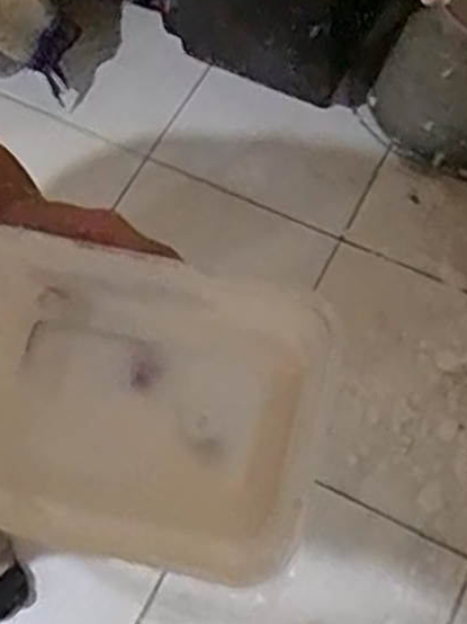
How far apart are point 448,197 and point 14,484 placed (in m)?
0.840

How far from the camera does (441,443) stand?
1005 mm

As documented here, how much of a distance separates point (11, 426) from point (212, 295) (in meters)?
0.109

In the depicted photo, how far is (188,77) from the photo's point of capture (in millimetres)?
1201

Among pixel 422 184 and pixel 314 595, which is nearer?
pixel 314 595

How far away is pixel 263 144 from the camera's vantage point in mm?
1184

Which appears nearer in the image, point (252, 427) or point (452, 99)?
point (252, 427)

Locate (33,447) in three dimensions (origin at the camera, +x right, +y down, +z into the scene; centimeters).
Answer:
(-8.6, 5.8, 38.9)

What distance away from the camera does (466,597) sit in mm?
944

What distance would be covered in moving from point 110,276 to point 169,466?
0.085 metres

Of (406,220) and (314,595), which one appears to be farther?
(406,220)

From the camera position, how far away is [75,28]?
1161mm

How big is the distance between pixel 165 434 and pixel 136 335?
46 mm

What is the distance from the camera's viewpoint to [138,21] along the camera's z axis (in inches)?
46.80

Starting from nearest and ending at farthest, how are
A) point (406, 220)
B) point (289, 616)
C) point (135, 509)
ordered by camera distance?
point (135, 509) < point (289, 616) < point (406, 220)

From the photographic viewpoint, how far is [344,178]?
1.152m

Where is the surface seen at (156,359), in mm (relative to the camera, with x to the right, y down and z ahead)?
(-34, 21, 394)

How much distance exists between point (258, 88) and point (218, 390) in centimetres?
87.6

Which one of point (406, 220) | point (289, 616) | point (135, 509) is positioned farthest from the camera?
point (406, 220)

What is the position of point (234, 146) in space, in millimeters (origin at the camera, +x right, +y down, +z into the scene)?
(2, -230, 1191)

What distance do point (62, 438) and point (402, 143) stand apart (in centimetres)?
84.7

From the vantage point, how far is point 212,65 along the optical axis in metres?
1.191

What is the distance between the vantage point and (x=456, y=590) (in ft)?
3.109
